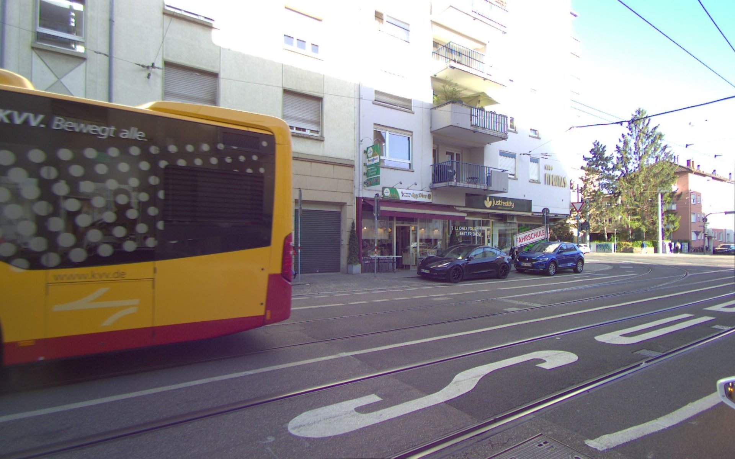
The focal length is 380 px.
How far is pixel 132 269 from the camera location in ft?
13.1

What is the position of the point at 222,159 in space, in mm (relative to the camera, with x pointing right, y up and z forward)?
(-1806, 850, 4600)

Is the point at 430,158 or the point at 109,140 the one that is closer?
the point at 109,140

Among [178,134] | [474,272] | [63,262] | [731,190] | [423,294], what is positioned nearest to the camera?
[63,262]

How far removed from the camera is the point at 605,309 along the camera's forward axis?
25.8 feet

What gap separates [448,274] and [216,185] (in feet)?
37.2

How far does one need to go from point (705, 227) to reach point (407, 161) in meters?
69.5

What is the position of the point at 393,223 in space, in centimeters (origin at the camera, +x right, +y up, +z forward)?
(123, 44, 2034)

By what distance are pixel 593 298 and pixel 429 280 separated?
231 inches

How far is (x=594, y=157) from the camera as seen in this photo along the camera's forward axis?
5803 centimetres

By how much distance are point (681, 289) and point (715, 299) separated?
179 centimetres

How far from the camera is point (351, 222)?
16392 millimetres

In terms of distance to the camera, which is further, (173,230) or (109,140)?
(173,230)

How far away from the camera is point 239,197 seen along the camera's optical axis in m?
4.83

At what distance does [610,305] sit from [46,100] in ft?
33.1

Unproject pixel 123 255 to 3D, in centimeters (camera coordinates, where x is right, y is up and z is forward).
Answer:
(-260, -24, 396)

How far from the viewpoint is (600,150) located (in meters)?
57.7

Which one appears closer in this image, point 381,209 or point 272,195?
point 272,195

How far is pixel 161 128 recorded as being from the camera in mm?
4254

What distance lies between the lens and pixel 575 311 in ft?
25.6

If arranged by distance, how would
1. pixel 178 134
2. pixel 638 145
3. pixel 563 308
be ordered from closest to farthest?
pixel 178 134
pixel 563 308
pixel 638 145

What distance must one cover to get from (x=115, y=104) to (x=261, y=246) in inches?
85.5

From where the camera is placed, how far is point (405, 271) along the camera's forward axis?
16219 mm
